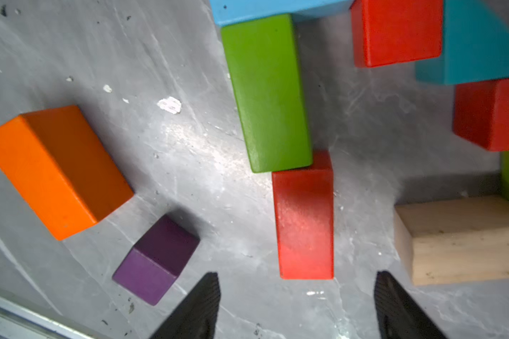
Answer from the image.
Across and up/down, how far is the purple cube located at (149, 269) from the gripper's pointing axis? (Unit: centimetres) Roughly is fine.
left: 8, then down: 3
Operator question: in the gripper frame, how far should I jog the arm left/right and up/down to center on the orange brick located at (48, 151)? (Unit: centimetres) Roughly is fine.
left: 12, then up: 4
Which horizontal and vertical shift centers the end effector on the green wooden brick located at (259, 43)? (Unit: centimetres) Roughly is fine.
left: 1, then up: 8
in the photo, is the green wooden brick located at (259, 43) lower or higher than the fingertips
higher
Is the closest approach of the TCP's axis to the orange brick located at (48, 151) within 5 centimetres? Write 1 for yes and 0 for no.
0
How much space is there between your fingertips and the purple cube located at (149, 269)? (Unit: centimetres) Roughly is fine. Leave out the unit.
9
